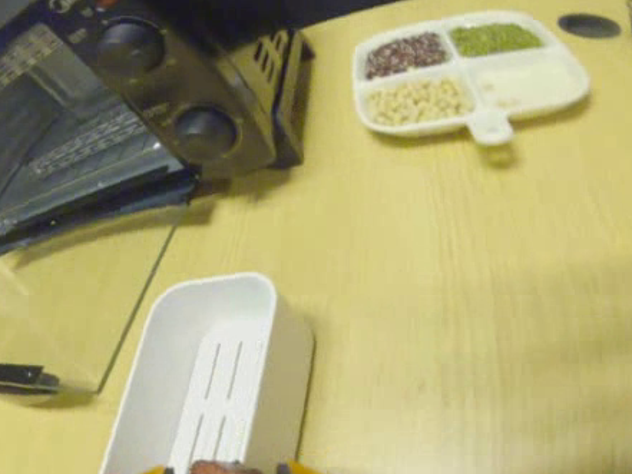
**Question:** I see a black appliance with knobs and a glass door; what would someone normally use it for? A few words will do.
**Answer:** Toasting or baking food

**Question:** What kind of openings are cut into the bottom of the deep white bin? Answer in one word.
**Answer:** Slots

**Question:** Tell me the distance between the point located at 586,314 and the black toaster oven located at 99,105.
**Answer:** It's about 53.1 cm.

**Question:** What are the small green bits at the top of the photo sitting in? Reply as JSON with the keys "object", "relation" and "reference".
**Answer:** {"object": "small green bits", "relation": "in", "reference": "white divided tray"}

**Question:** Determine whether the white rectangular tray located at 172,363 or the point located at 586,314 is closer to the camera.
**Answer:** Looks like the point located at 586,314.

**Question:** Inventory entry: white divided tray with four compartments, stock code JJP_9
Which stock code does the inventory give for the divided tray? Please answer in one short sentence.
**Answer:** The stock code for the divided tray is JJP_9.

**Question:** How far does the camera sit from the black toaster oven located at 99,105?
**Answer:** Somewhere near 48.7 cm.

